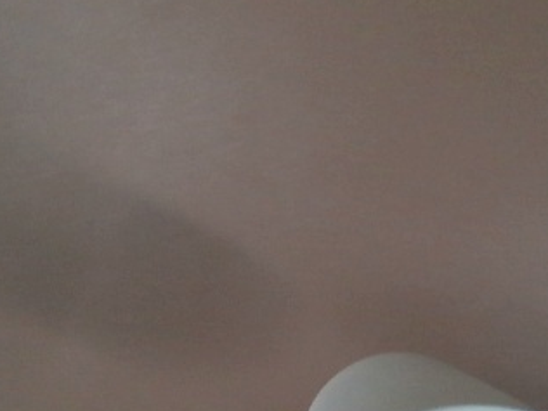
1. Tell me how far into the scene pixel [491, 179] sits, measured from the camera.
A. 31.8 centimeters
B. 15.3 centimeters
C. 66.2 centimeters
A
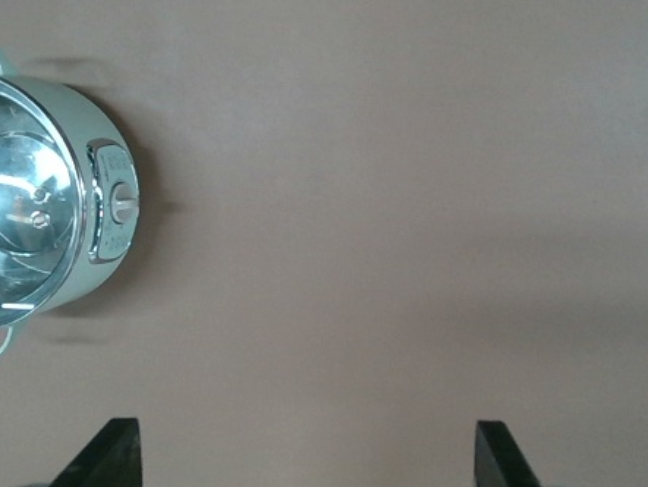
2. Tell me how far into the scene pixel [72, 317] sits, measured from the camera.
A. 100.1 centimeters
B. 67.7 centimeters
B
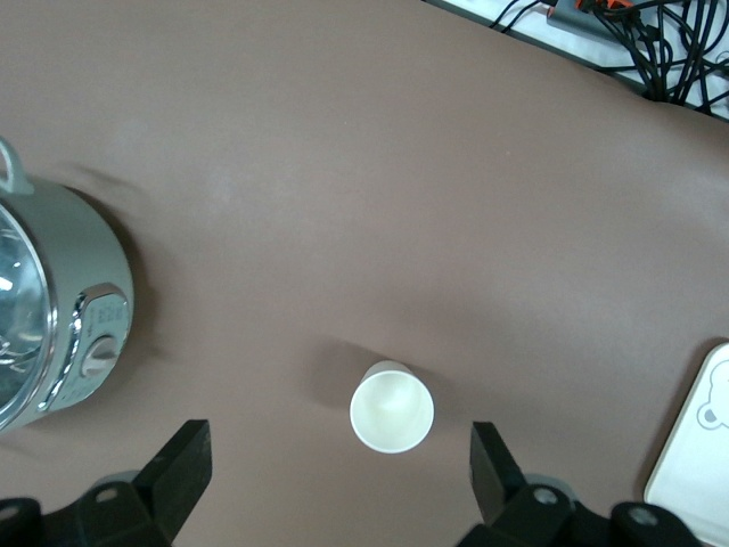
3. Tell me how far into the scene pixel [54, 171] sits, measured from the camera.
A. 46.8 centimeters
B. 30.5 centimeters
A
